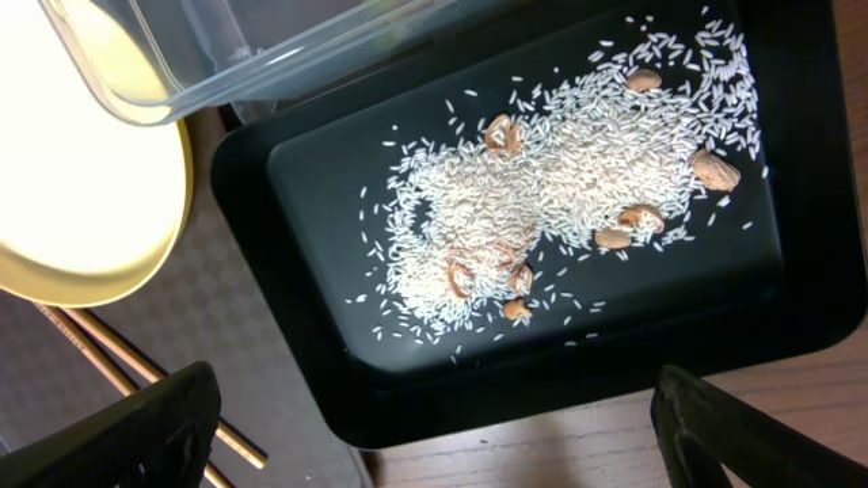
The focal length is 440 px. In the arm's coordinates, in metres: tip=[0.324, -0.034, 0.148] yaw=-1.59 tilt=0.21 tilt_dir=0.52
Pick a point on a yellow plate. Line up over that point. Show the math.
Yellow plate: pixel (95, 171)
Going straight down, the gripper lands at: (461, 235)
Offset right in the picture ≈ -0.220 m
Offset up in the picture ≈ 0.032 m
Picture right, in the arm's axes = (cos(yaw), sin(yaw)) = (cos(-1.59), sin(-1.59)) = (-0.019, -1.000)
Picture up, in the arm's axes = (-sin(yaw), cos(yaw)) = (1.000, -0.019)
Move = offset right · picture right + offset up · picture up = -0.220 · (-0.019, -1.000) + 0.032 · (1.000, -0.019) = (0.036, 0.219) m
Goal = tip + move = (0.324, -0.034) + (0.036, 0.219) = (0.360, 0.185) m
Distance to move = √(0.036² + 0.219²) = 0.222 m
Already lined up (within 0.02 m)? 0.222 ≥ 0.02, so no
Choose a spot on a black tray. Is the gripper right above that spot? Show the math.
Black tray: pixel (746, 298)
Going straight down, the gripper lands at: (461, 235)
Offset right in the picture ≈ 0.157 m
Offset up in the picture ≈ -0.031 m
Picture right, in the arm's axes = (cos(yaw), sin(yaw)) = (cos(-1.59), sin(-1.59)) = (-0.019, -1.000)
Picture up, in the arm's axes = (-sin(yaw), cos(yaw)) = (1.000, -0.019)
Move = offset right · picture right + offset up · picture up = 0.157 · (-0.019, -1.000) + (-0.031) · (1.000, -0.019) = (-0.034, -0.156) m
Goal = tip + move = (0.324, -0.034) + (-0.034, -0.156) = (0.290, -0.190) m
Distance to move = √((-0.034)² + (-0.156)²) = 0.160 m
Lined up (within 0.02 m)? 0.160 ≥ 0.02, so no
